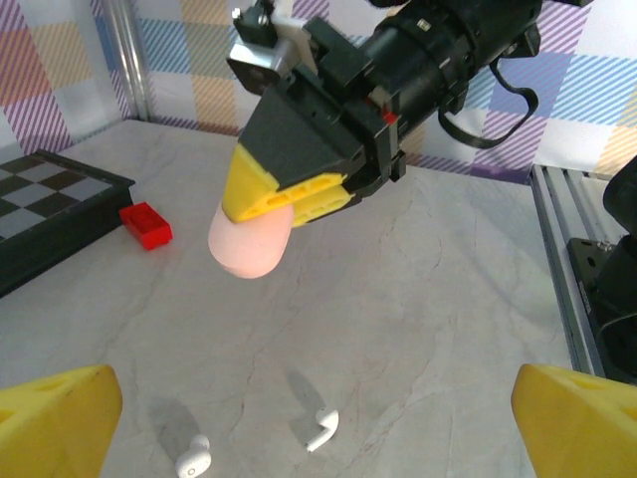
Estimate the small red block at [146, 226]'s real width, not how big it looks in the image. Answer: around 0.036 m
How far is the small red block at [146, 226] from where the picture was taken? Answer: around 0.418 m
